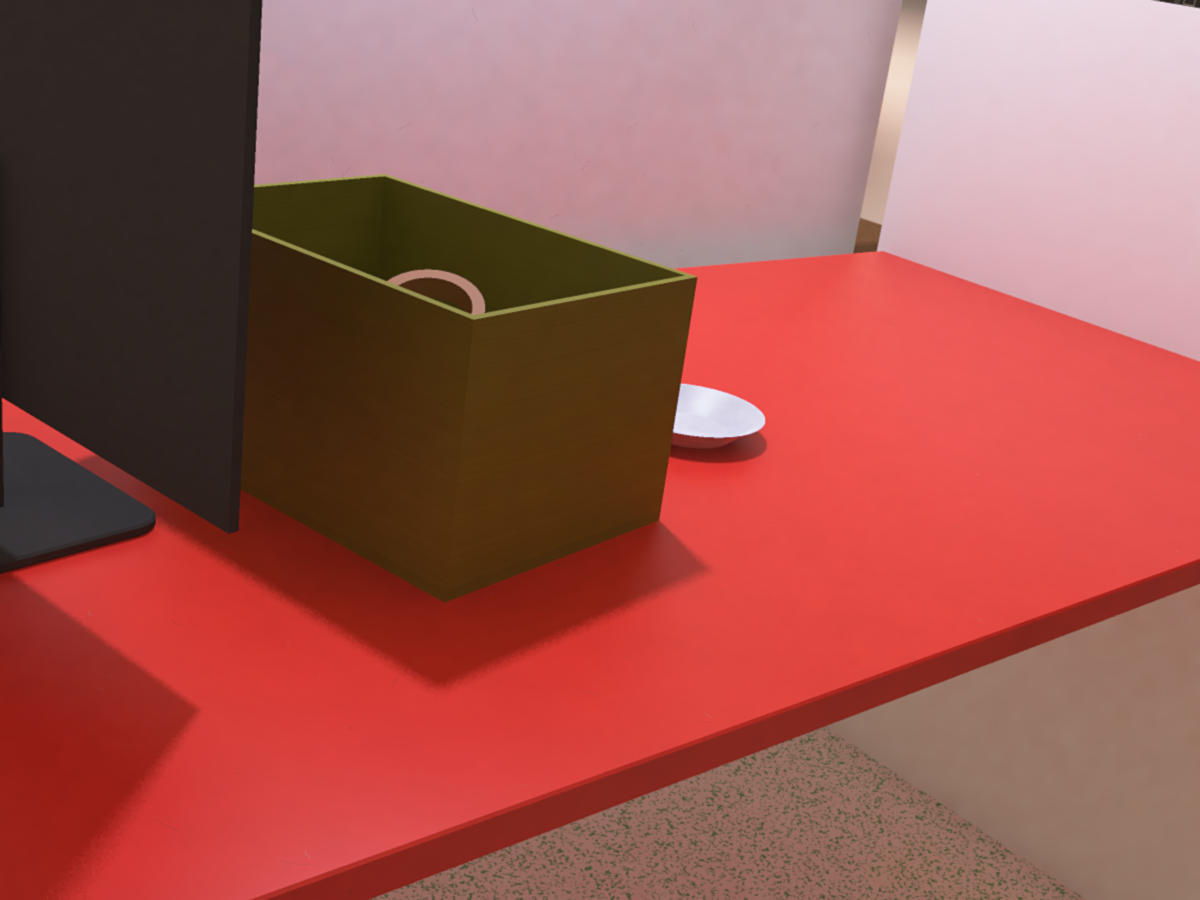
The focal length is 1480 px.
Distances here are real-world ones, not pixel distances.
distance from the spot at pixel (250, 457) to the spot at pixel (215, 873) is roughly 49.5 cm
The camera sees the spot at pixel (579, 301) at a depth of 110.5 cm.
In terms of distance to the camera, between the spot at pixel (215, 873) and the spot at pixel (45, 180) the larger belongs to the spot at pixel (45, 180).
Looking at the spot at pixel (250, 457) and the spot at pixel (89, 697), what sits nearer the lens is the spot at pixel (89, 697).
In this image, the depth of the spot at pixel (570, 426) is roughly 114.8 cm.
